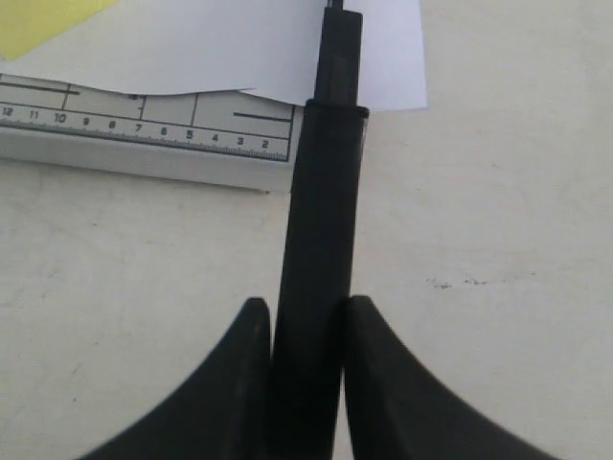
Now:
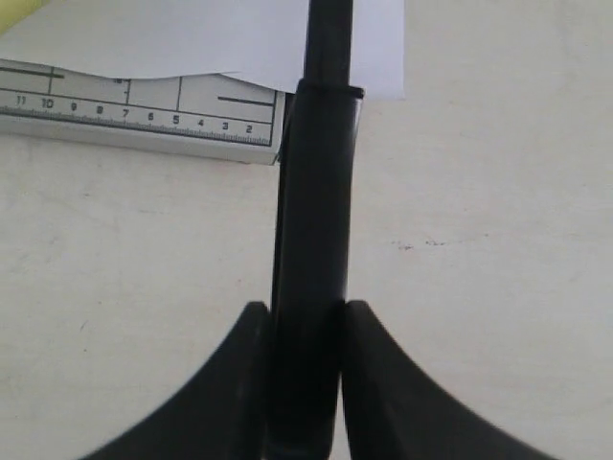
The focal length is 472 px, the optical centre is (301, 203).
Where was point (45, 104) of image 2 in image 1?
[57, 119]
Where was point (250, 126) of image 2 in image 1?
[266, 141]
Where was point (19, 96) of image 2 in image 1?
[33, 111]
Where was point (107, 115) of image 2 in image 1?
[119, 130]
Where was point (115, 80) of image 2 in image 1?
[130, 97]
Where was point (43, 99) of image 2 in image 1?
[56, 114]
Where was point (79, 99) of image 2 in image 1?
[93, 114]
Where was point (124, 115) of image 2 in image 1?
[137, 130]
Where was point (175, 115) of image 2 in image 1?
[189, 130]
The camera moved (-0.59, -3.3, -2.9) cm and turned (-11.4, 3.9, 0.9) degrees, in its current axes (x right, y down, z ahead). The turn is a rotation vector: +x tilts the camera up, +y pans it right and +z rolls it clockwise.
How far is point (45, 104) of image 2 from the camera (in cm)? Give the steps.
In image 1: (57, 119)
Lens distortion: small
Corrected for the turn = (57, 119) rotated by (11.4, -3.9, -0.9) degrees = (-4, 16)
Parallax in y = 16 - 104 = -88 px
Pixels from centre = 16 - 203 = -187 px
Depth = (focal length * move down - pixels from centre * move ahead) / parallax = (472 * (-3.3) - (-187) * (-2.9)) / (-88) = (-1557.6 - 542.3) / (-88) = -2099.9 / (-88) = 23.9 cm
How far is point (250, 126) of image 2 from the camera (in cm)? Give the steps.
In image 1: (266, 141)
Lens distortion: small
Corrected for the turn = (266, 141) rotated by (11.4, -3.9, -0.9) degrees = (229, 41)
Parallax in y = 41 - 126 = -85 px
Pixels from centre = 41 - 203 = -162 px
Depth = (focal length * move down - pixels from centre * move ahead) / parallax = (472 * (-3.3) - (-162) * (-2.9)) / (-85) = (-1557.6 - 469.8) / (-85) = -2027.4 / (-85) = 23.9 cm
